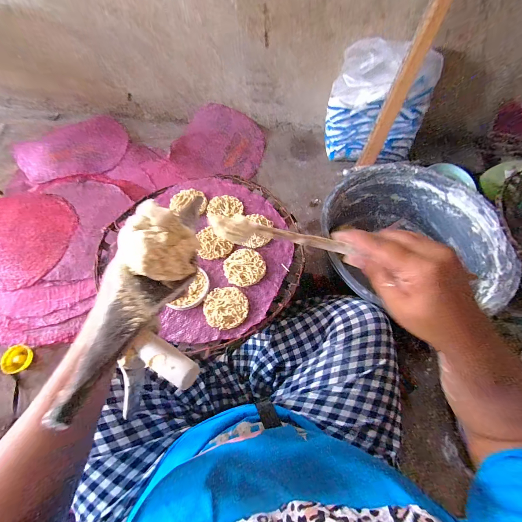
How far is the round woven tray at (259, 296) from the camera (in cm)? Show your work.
Endpoints: (133, 204), (276, 316)
Real size ≈ 36.1 cm
Size in pixels = √((276 − 133)² + (316 − 204)²) = 182 px
Focal length ≈ 260 px
Depth = focal length × real size / size in pixels = 260 × 36.1 / 182 = 51.6 cm
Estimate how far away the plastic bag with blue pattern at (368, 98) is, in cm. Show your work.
Endpoints: (381, 38), (381, 162)
Real size ≈ 37.6 cm
Size in pixels = 162 − 38 = 124 px
Depth = focal length × real size / size in pixels = 260 × 37.6 / 124 = 78.8 cm
